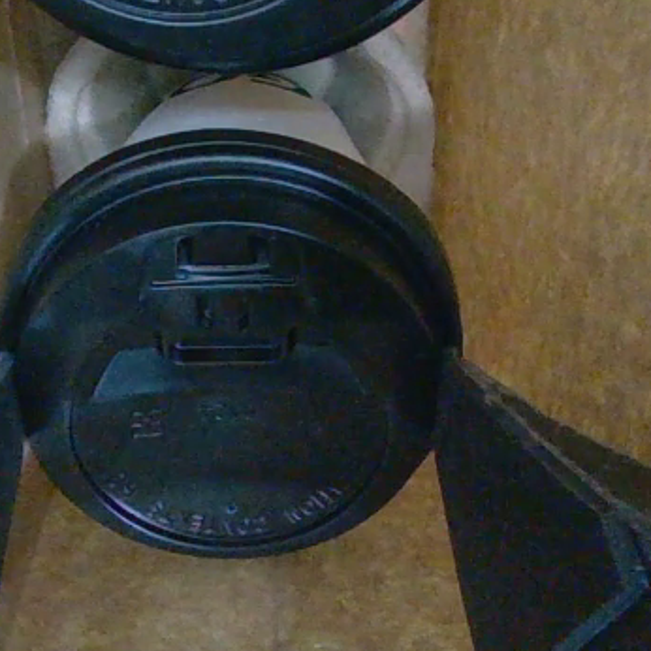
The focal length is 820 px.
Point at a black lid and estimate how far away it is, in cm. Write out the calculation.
Location: (228, 318)
Endpoints: (11, 283), (436, 401)
Apparent size = sqrt((436 - 11)**2 + (401 - 283)**2) = 441 px
Actual size ~ 7.6 cm
Distance from the camera = focal length * actual size / apparent size = 820 * 7.6 / 441 = 14.1 cm
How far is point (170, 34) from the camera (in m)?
0.132
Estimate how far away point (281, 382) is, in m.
0.139
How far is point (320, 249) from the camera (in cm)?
13.0
